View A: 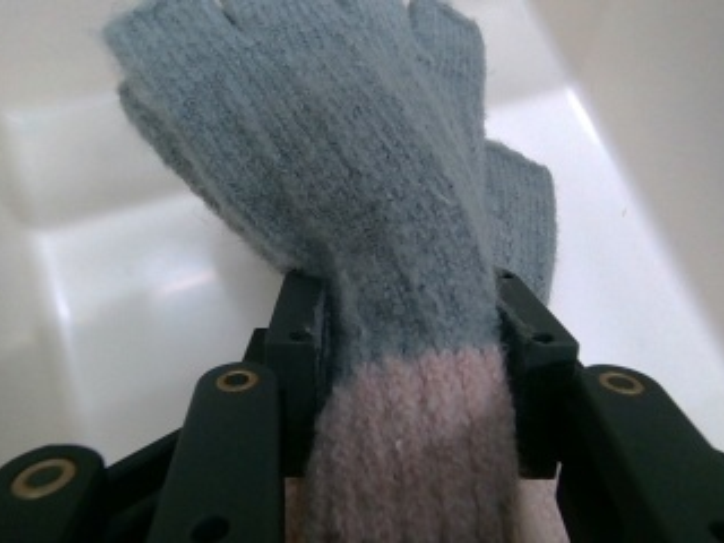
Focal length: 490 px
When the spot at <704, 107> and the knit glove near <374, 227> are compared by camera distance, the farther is the spot at <704, 107>.
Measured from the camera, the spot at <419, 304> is 8.3 centimetres away.
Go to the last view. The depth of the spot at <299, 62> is 9.5 centimetres.
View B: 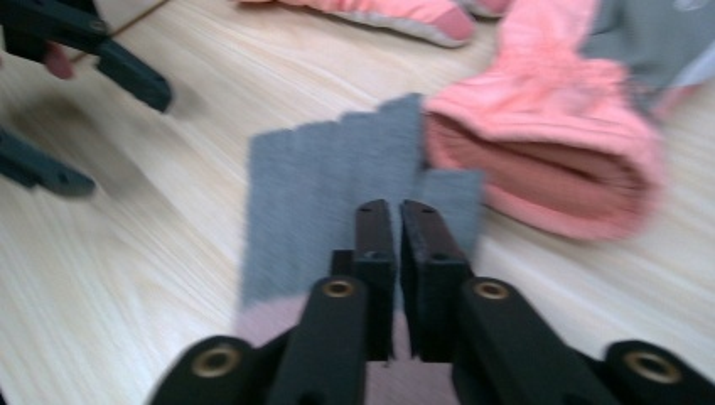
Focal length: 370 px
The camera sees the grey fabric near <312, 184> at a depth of 16.4 centimetres.
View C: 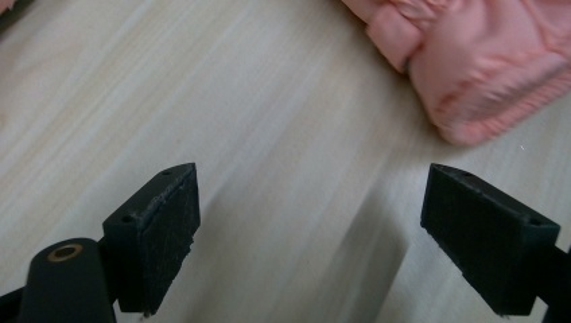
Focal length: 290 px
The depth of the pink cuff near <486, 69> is 10.2 centimetres.
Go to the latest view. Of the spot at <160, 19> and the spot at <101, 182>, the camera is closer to the spot at <101, 182>.
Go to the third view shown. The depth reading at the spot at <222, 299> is 10.0 centimetres.
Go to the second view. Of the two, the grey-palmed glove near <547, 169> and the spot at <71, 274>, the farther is the spot at <71, 274>.
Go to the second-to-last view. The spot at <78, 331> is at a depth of 17.2 centimetres.
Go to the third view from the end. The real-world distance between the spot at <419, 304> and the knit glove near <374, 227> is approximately 1.6 centimetres.
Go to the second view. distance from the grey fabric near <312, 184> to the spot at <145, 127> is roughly 13.9 centimetres
